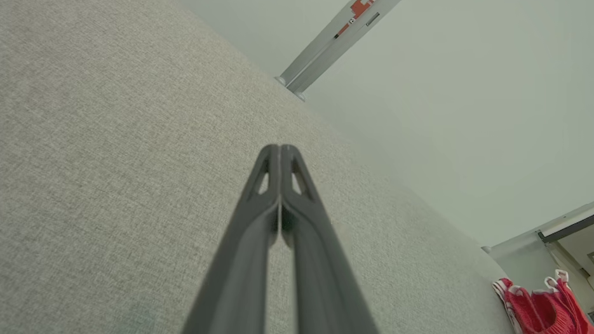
What depth would a depth sensor at the camera report for pixel <192, 20> in meters?
0.363 m or so.

Is pixel <193, 204> nearer to the camera than pixel <436, 331>, or the other way round?
Pixel <193, 204> is closest.

Check which of pixel <121, 191> and pixel <277, 109> is farther from the camera.
Pixel <277, 109> is deeper.

